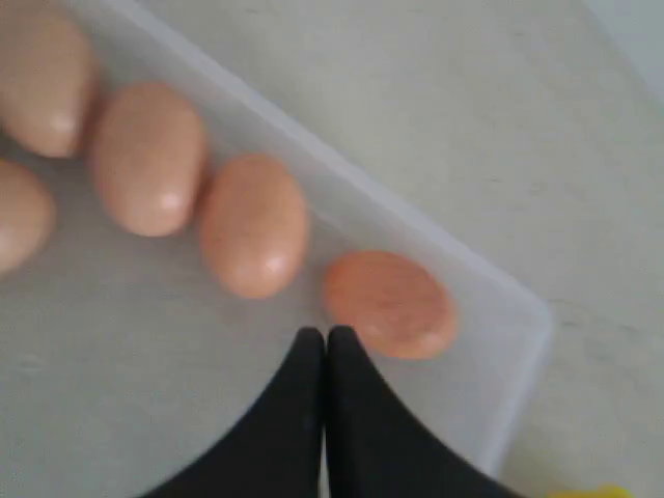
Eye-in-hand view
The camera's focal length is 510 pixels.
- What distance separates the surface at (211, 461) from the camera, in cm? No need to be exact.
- Around 7 cm.
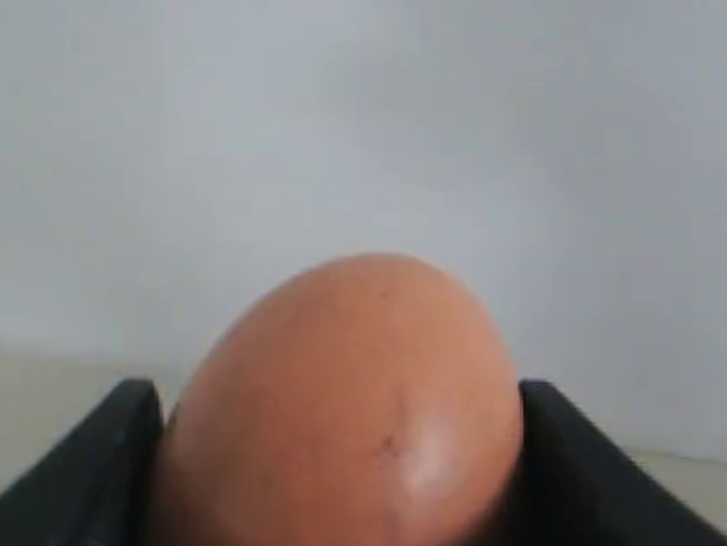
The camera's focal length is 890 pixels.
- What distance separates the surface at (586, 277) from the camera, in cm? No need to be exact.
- Around 50 cm.
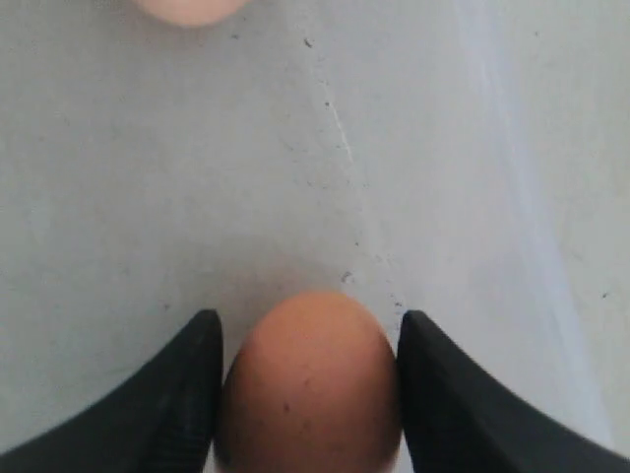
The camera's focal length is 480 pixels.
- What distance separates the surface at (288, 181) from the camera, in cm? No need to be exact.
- Around 14 cm.
